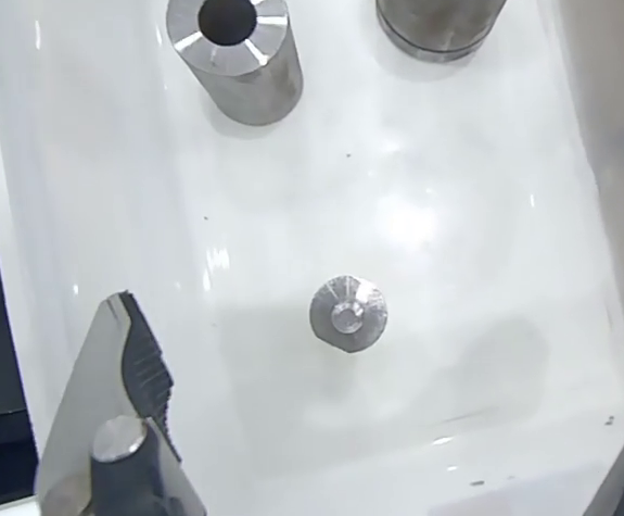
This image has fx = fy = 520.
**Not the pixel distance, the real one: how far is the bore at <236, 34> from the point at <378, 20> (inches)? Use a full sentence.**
The bore at <236, 34> and the point at <378, 20> are 2.7 inches apart.

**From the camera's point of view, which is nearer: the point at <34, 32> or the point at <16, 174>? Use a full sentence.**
Measured from the camera, the closer of the point at <34, 32> and the point at <16, 174> is the point at <16, 174>.

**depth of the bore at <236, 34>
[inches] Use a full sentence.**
In this image, the depth of the bore at <236, 34> is roughly 7.1 inches.

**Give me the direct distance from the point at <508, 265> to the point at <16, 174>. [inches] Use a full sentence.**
distance from the point at <508, 265> to the point at <16, 174> is roughly 6.5 inches

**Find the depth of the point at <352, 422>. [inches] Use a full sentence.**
The camera is separated from the point at <352, 422> by 8.3 inches.

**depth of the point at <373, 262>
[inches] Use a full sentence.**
Along the camera's viewing axis, the point at <373, 262> is 8.3 inches out.

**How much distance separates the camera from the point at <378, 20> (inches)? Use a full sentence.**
The point at <378, 20> is at a depth of 8.5 inches.

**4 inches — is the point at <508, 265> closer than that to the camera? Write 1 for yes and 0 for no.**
0

